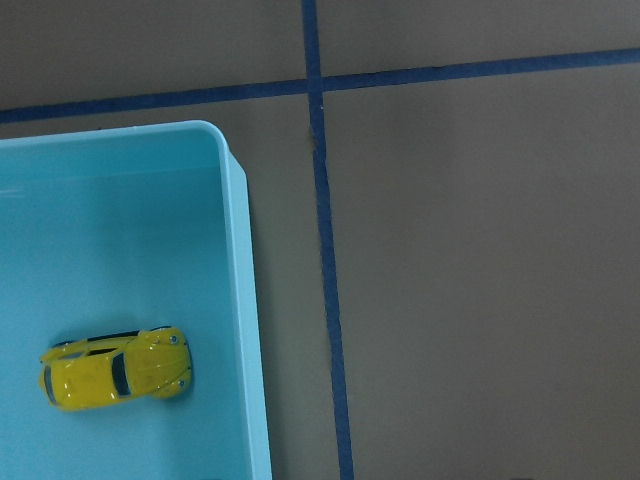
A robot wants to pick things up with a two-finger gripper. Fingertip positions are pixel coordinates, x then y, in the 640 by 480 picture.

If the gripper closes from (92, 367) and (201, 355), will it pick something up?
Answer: No

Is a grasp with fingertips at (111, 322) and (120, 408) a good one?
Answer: Yes

